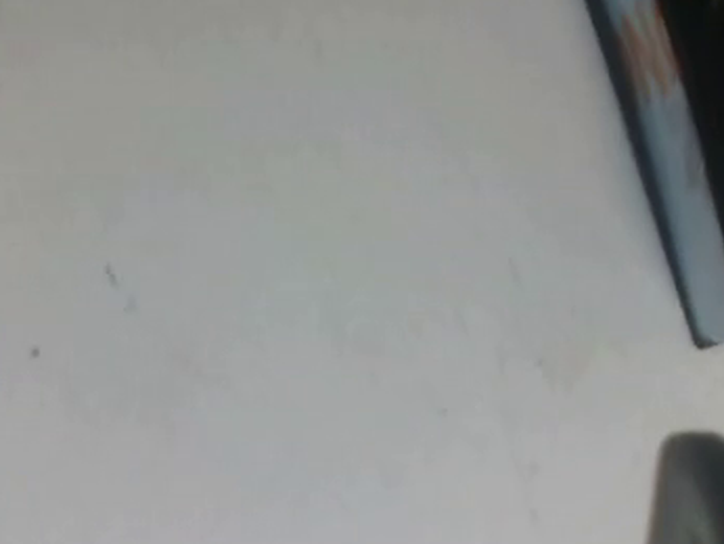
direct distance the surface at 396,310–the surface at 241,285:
3.4 cm
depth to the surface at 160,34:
27.5 cm
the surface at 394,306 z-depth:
27.2 cm
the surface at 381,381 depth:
27.2 cm
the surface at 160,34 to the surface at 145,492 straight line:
10.0 cm
